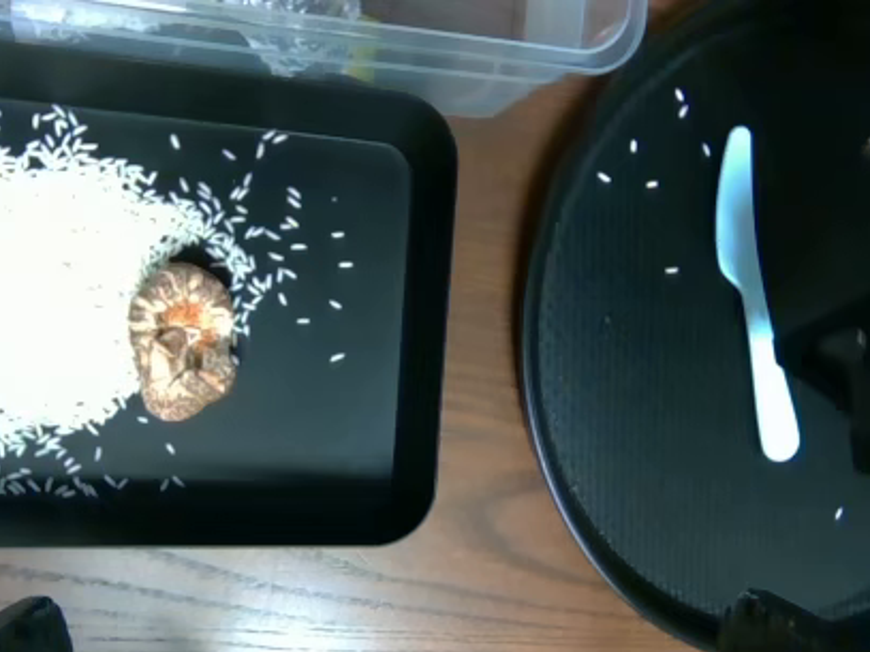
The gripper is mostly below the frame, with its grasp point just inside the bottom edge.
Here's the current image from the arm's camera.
(1) Horizontally speaking, is the shallow black rectangular tray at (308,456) right of the tool tip? True or false?
Solution: False.
(2) Please tell me the depth of the shallow black rectangular tray as seen from the camera.
Solution: 32.3 cm.
